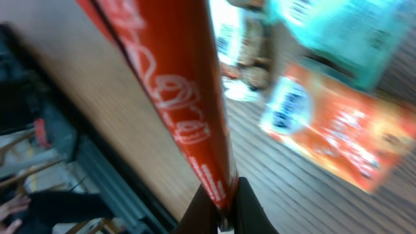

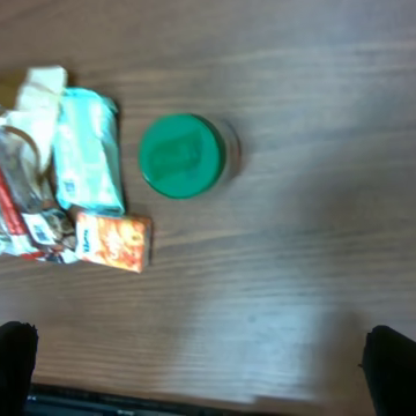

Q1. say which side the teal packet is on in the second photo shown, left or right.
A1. Left

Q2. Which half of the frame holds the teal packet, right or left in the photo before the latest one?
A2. Right

